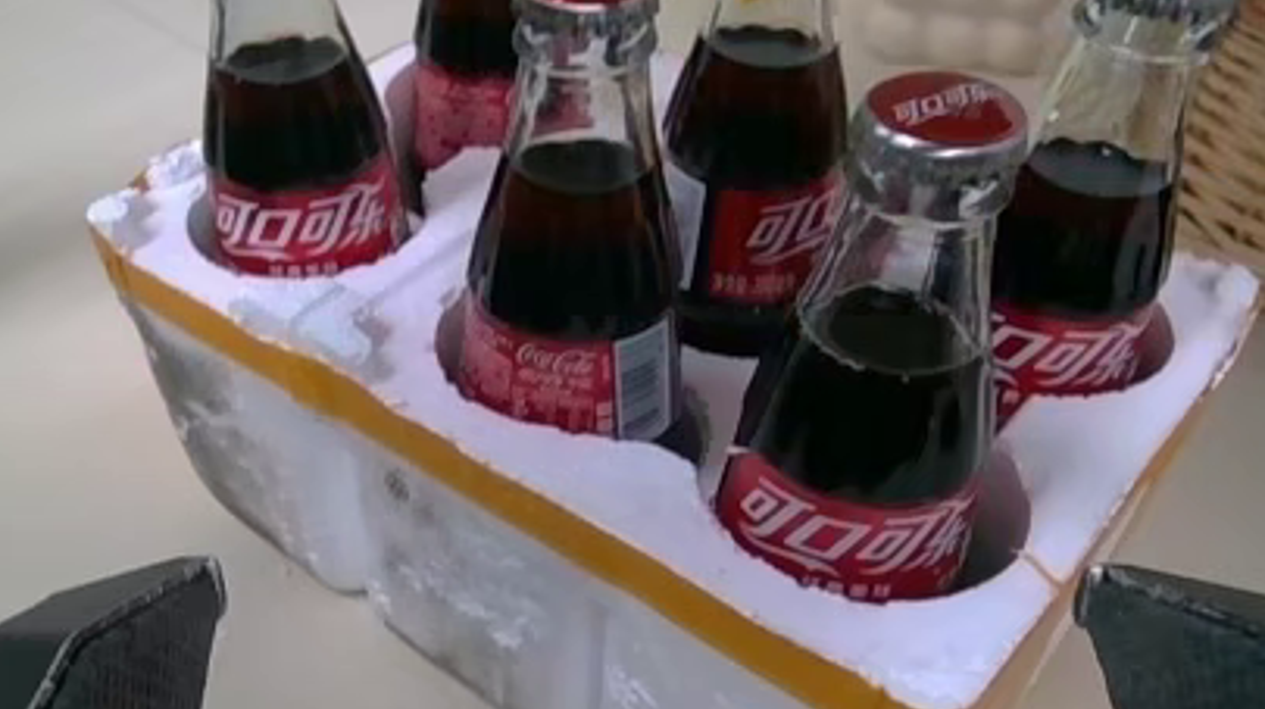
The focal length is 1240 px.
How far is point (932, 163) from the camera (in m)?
0.192
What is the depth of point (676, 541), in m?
0.235
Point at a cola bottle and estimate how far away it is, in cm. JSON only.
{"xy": [848, 485], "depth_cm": 22.2}
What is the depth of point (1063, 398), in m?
0.268
